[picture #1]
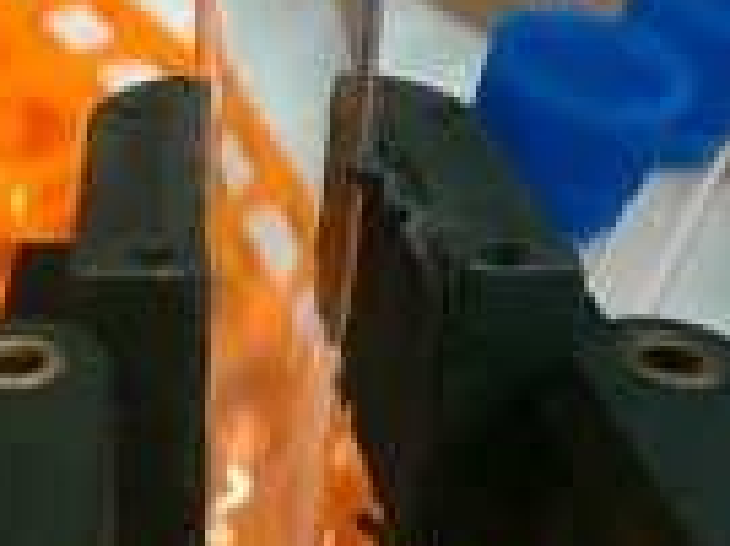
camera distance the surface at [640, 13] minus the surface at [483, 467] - 3.2 cm
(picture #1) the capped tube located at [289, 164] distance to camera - 8.0 cm
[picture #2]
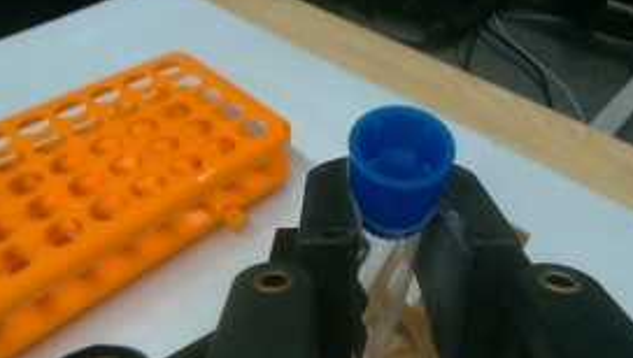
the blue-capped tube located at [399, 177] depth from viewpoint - 6.8 cm
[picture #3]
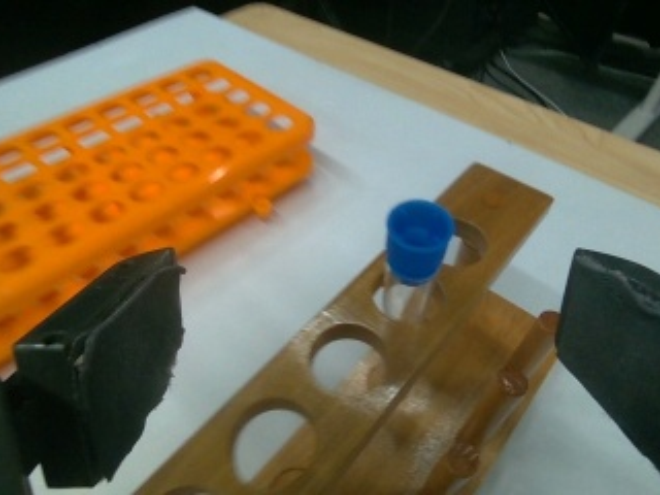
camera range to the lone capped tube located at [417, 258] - 10.8 cm
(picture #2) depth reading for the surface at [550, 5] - 188.2 cm
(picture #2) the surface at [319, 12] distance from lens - 54.5 cm
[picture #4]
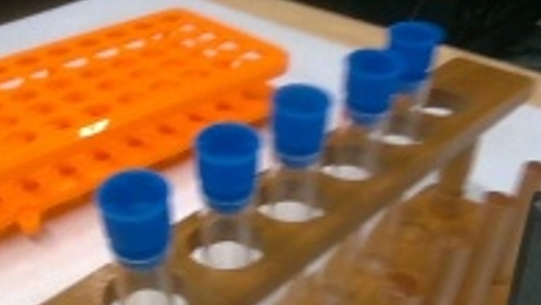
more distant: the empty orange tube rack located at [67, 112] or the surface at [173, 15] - The surface at [173, 15]
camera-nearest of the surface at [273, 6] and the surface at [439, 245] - The surface at [439, 245]
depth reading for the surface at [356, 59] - 18.9 cm
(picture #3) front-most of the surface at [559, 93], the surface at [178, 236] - The surface at [178, 236]
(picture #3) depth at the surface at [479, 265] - 15.2 cm
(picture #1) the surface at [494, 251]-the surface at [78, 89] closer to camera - The surface at [494, 251]
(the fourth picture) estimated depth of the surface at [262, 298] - 16.5 cm
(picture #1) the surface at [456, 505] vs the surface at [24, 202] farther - The surface at [24, 202]
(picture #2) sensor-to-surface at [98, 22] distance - 48.6 cm
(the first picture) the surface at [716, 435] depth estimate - 7.1 cm
